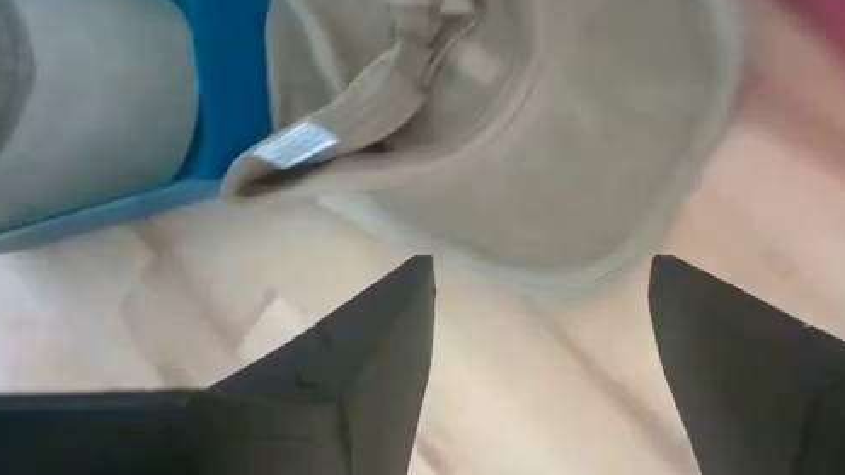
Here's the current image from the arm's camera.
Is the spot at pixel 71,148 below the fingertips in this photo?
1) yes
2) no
2
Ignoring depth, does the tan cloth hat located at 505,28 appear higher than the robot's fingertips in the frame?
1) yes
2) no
1
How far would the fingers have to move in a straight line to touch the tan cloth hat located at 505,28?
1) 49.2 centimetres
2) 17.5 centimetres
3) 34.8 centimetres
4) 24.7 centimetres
2
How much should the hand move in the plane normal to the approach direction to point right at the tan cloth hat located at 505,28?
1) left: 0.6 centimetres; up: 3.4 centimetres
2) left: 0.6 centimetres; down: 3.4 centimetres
1
